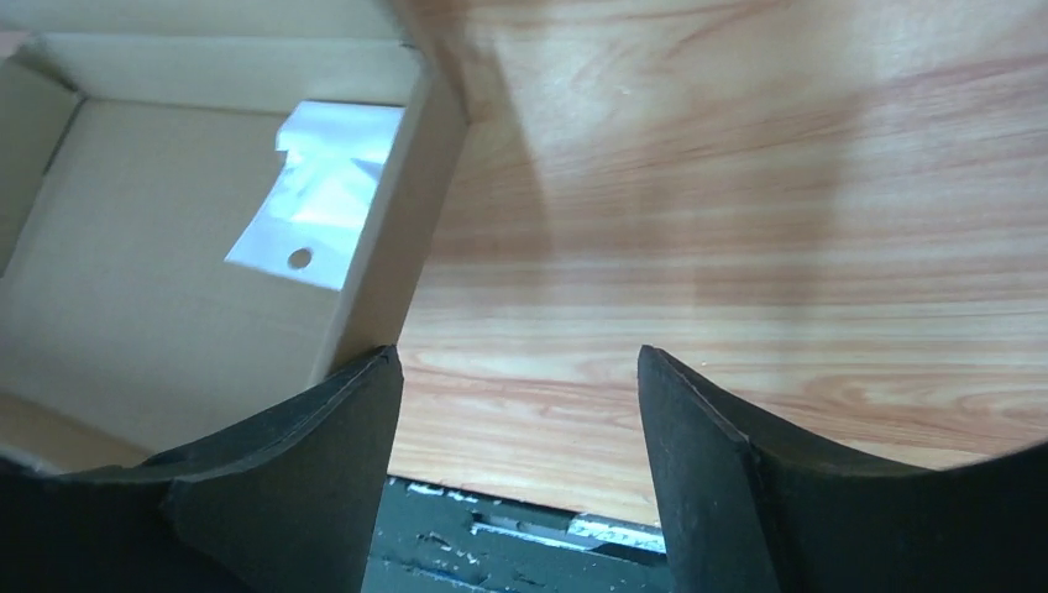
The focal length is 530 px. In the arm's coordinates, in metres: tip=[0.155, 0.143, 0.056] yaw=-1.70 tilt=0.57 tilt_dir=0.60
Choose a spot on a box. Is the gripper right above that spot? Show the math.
Box: pixel (162, 340)
Spot straight below the gripper: (554, 290)
Offset right in the picture ≈ -0.121 m
Offset up in the picture ≈ -0.012 m
Picture right, in the arm's axes = (cos(yaw), sin(yaw)) = (cos(-1.70), sin(-1.70)) = (-0.129, -0.992)
Picture up, in the arm's axes = (-sin(yaw), cos(yaw)) = (0.992, -0.129)
Move = offset right · picture right + offset up · picture up = -0.121 · (-0.129, -0.992) + (-0.012) · (0.992, -0.129) = (0.004, 0.122) m
Goal = tip + move = (0.155, 0.143) + (0.004, 0.122) = (0.159, 0.265) m
Length of the move = √(0.004² + 0.122²) = 0.122 m
Lined up (within 0.02 m)? 0.122 ≥ 0.02, so no
